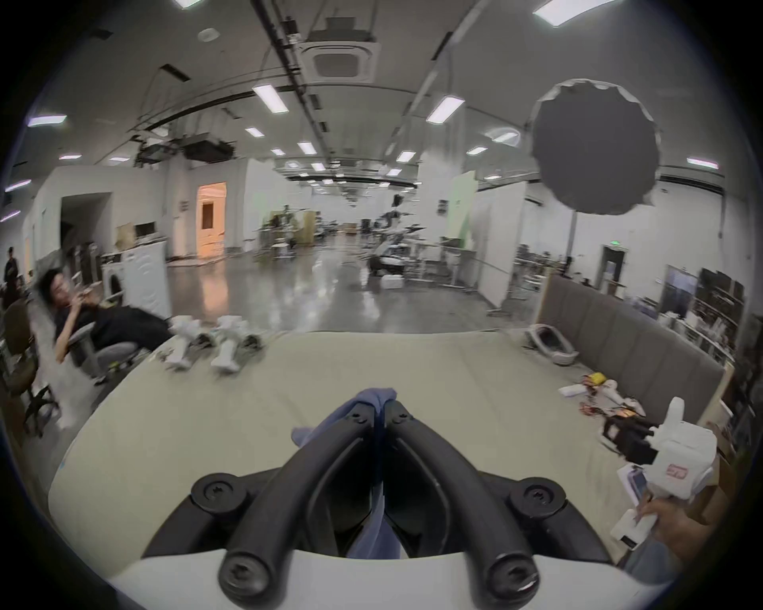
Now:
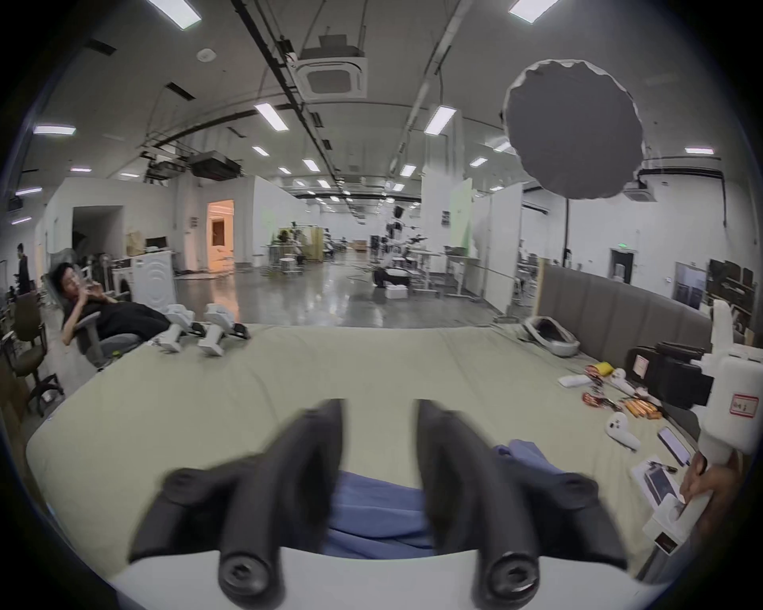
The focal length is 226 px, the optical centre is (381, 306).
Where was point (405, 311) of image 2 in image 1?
[401, 302]
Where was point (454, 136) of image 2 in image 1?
[456, 125]
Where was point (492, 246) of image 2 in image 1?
[489, 240]
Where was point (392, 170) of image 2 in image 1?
[388, 155]
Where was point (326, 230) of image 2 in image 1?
[318, 213]
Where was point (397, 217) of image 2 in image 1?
[395, 206]
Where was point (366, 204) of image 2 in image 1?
[358, 187]
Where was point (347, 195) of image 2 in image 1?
[340, 178]
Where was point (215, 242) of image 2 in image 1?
[204, 225]
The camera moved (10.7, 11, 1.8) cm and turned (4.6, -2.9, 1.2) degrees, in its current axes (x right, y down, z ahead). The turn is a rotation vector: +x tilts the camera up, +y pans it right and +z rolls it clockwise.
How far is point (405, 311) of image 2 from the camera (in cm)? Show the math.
In image 1: (401, 302)
Lens distortion: small
Corrected for the turn = (401, 302) rotated by (-4.6, 2.9, -1.2) degrees = (413, 320)
Disparity in y = 320 - 311 = 9 px, too small to triangulate
Depth ≈ 293.3 cm
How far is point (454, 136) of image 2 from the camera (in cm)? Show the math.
In image 1: (456, 125)
Lens distortion: too large to triangulate
Depth ≈ 496.1 cm
